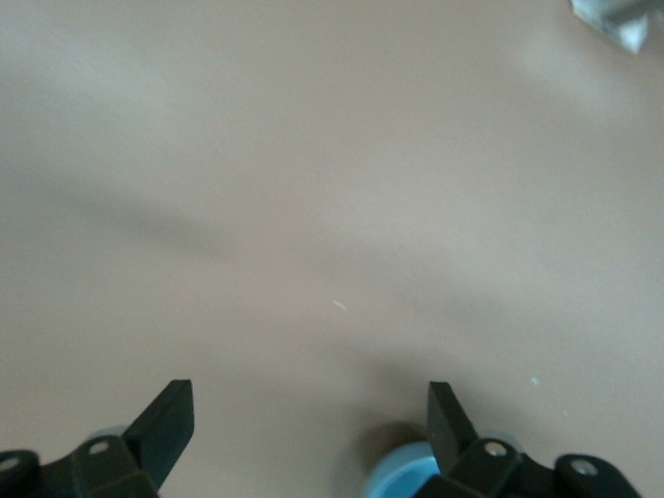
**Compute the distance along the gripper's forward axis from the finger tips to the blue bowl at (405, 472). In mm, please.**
Roughly 197 millimetres.

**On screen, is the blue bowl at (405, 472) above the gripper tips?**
No.

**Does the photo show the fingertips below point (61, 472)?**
No.

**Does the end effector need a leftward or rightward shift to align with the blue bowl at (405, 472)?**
Right.

